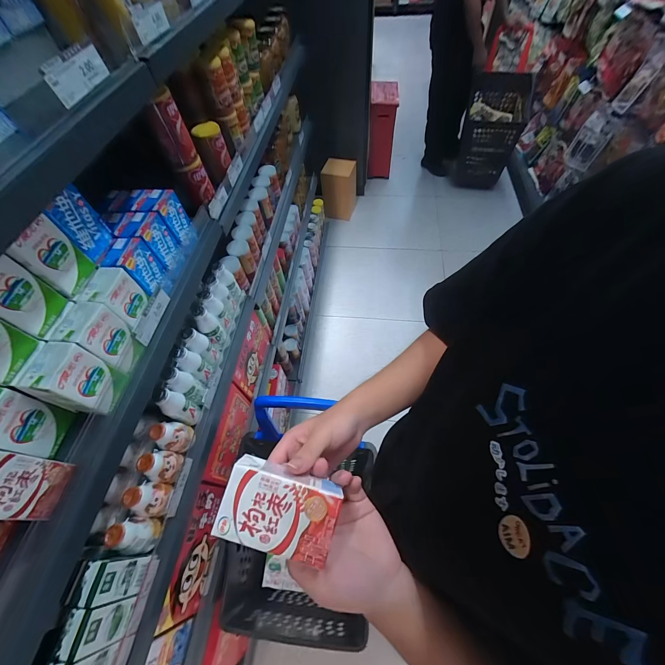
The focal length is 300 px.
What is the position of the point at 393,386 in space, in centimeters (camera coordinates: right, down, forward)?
(8.1, 7.1, 39.8)

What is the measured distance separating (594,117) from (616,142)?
0.222 m

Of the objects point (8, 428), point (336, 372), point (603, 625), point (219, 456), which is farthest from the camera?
point (336, 372)

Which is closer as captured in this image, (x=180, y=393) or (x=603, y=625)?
(x=603, y=625)

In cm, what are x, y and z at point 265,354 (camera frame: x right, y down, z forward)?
(-24.4, 8.1, 109.7)

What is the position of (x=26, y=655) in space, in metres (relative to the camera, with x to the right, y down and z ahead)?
(-0.449, 0.474, 0.441)

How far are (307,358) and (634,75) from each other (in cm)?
199.9

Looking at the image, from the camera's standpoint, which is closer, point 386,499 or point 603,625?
point 603,625

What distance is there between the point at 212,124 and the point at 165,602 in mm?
1012

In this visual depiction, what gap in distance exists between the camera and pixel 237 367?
877mm

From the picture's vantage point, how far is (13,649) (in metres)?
0.435

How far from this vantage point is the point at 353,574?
0.291 meters

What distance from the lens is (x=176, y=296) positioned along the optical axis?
1.884ft

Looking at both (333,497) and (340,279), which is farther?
(340,279)

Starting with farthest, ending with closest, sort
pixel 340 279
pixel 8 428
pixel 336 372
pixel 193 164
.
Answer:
1. pixel 340 279
2. pixel 336 372
3. pixel 193 164
4. pixel 8 428

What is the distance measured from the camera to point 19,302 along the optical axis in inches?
14.49

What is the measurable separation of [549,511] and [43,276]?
0.583m

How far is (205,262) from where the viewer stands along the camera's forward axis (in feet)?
2.164

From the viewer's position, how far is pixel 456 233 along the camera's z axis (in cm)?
196.8

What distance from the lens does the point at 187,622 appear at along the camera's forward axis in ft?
2.311

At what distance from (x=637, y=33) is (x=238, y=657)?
293.4cm

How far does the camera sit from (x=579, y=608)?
17.5 cm

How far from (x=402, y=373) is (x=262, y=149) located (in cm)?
102.2
